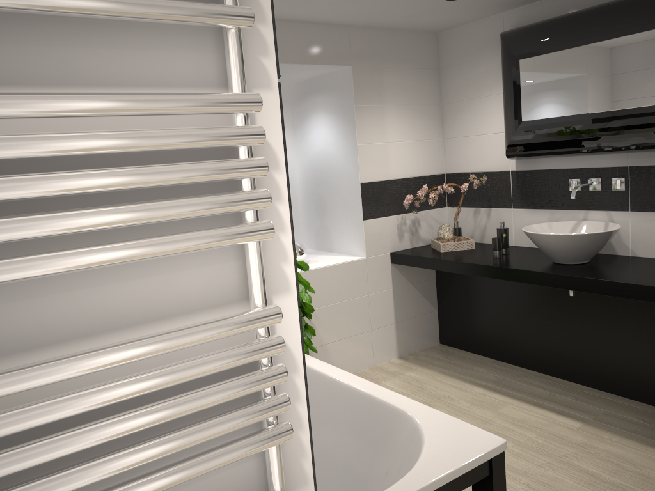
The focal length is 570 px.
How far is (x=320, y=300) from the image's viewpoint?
4.01 meters

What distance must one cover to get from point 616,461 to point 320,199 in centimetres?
272

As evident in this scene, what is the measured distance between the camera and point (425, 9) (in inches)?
149

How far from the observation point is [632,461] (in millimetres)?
2788

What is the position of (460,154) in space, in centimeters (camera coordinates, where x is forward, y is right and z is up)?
(451, 106, 58)

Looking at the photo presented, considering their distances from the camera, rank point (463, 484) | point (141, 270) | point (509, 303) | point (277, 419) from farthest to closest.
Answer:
point (509, 303), point (463, 484), point (277, 419), point (141, 270)

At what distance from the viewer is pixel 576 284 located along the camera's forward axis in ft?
10.2

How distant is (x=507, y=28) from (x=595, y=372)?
241cm

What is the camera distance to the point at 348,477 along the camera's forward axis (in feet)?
7.61

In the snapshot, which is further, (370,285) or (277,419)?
(370,285)

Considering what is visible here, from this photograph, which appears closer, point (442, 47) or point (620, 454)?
point (620, 454)

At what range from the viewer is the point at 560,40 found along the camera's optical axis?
135 inches

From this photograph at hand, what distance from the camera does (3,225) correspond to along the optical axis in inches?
18.6

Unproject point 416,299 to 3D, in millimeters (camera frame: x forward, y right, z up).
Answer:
(4549, 711, -583)

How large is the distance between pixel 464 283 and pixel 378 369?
0.94 meters

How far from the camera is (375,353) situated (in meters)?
4.33

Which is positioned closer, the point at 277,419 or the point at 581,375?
the point at 277,419

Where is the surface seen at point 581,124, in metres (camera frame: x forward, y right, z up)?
(3.40, 1.52, 0.61)

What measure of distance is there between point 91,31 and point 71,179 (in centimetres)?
16

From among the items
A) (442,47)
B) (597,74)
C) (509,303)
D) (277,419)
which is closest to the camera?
(277,419)

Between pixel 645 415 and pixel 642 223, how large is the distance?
112 cm

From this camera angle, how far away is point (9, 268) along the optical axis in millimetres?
477

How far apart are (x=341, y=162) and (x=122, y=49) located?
3774mm
